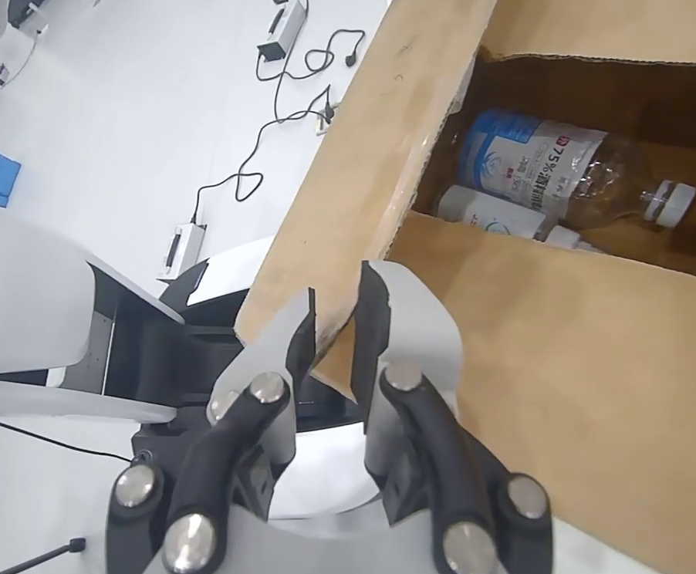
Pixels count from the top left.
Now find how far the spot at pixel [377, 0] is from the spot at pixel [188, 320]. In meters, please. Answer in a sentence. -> I get 1.43 m.
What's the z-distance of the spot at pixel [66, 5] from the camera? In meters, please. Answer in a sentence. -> I'd estimate 2.82 m.
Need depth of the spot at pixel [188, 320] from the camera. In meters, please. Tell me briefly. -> Somewhere near 0.84 m.
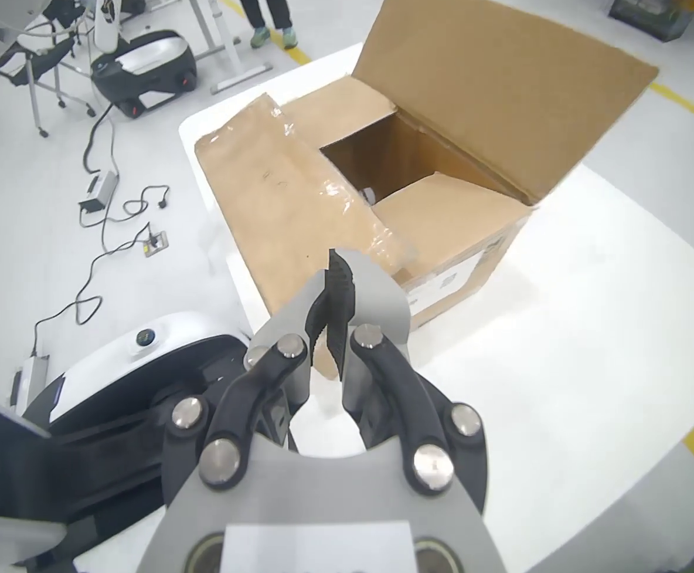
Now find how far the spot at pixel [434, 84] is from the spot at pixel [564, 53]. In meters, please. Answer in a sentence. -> I get 0.12 m.
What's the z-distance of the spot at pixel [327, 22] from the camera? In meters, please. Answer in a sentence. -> I'd estimate 2.15 m.
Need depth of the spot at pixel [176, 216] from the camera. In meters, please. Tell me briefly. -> Somewhere near 1.30 m.
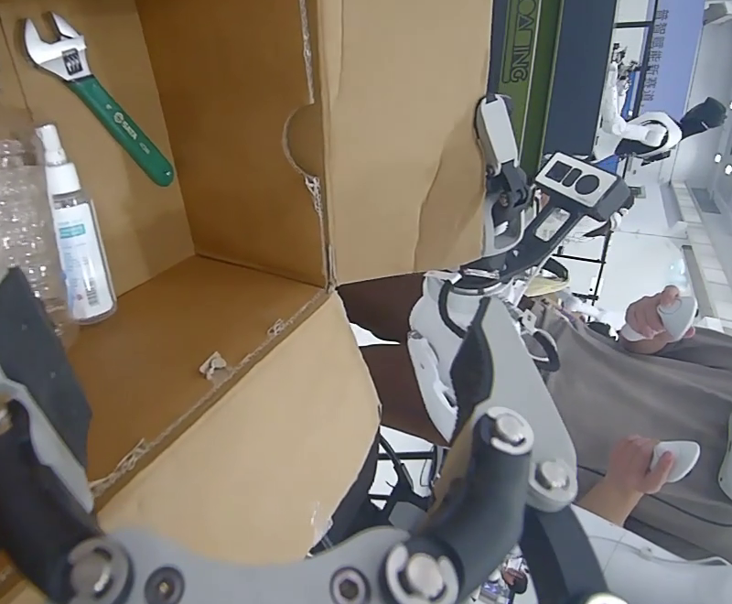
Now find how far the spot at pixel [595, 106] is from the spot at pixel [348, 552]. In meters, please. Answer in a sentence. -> I get 1.43 m.
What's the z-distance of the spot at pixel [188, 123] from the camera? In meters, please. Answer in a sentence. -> I'd estimate 0.26 m.
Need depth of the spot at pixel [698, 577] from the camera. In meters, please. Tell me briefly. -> Somewhere near 0.54 m.
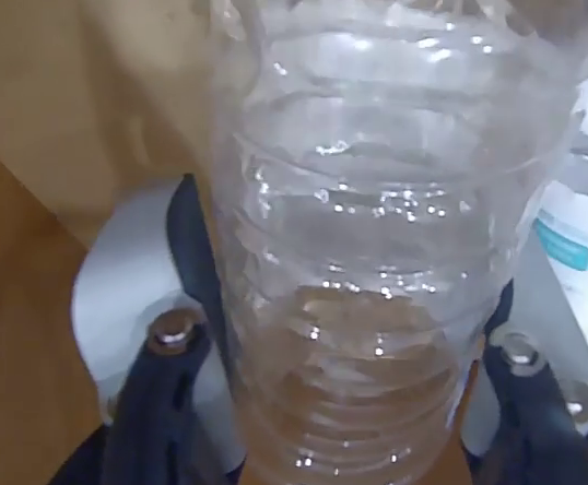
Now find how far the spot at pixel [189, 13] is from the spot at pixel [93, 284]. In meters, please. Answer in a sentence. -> I get 0.07 m.
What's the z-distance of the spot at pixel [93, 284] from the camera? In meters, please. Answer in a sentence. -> I'd estimate 0.11 m.
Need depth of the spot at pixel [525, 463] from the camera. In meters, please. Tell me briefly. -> Somewhere near 0.07 m.
